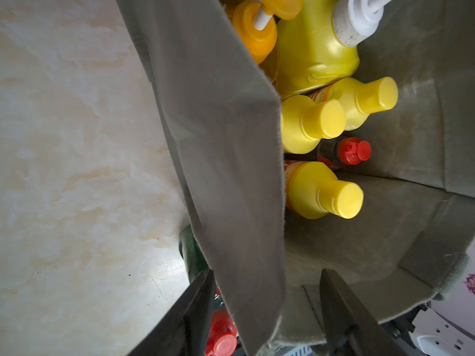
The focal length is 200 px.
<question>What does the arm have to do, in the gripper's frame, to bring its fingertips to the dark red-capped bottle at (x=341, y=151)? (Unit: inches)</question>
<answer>right: 3.6 in / up: 0.0 in / forward: 6.2 in</answer>
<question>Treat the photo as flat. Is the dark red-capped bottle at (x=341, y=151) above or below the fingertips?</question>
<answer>above</answer>
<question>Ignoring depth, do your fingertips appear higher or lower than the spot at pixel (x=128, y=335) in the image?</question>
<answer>higher</answer>
